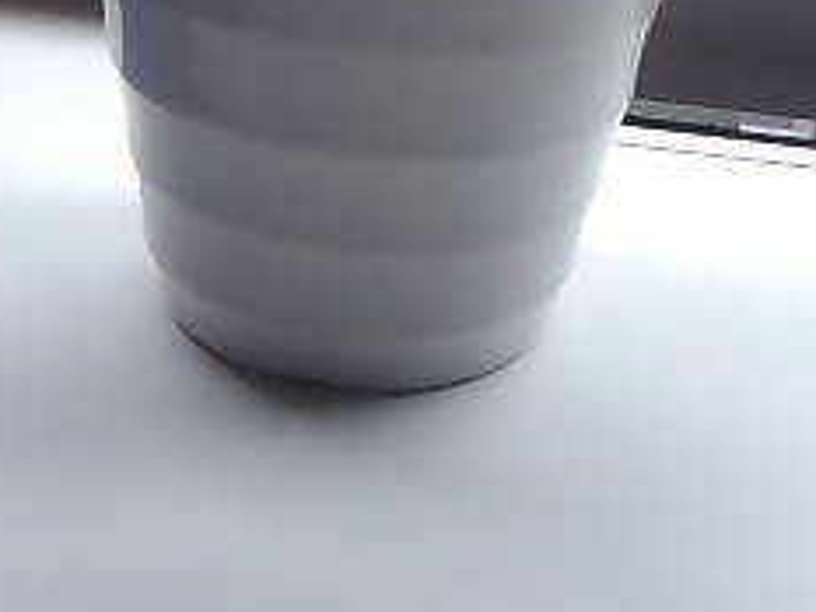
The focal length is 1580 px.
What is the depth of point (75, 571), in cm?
34.1
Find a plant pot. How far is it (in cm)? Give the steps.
Pixel: (372, 117)
Edges: (116, 61), (616, 130)
Apparent size = √((616 - 116)² + (130 - 61)²) = 505 px
True size ≈ 12.6 cm
Depth = focal length · true size / apparent size = 1580 · 12.6 / 505 = 39.4 cm
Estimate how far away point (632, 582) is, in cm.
35.8
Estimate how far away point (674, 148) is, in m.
0.585
